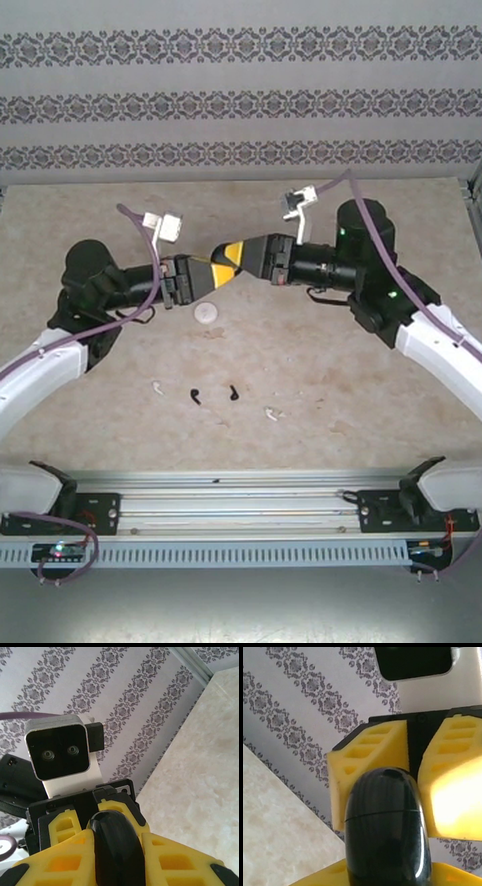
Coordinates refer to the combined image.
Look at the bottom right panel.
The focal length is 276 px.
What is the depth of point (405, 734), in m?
0.141
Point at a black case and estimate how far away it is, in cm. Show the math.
Pixel: (388, 850)
Endpoints: (346, 861), (429, 850)
Size in the image = sqrt((429 - 346)**2 + (861 - 850)**2) = 84 px
Real size ~ 2.1 cm
Distance = focal length * real size / size in the image = 276 * 2.1 / 84 = 6.9 cm
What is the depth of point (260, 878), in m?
0.447
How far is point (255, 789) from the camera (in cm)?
57.7
